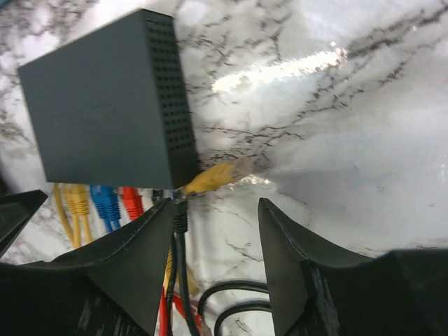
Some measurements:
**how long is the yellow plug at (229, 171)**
About 4.6 cm

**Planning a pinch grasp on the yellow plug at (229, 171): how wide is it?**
About 1.3 cm

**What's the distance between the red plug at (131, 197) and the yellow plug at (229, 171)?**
About 8.2 cm

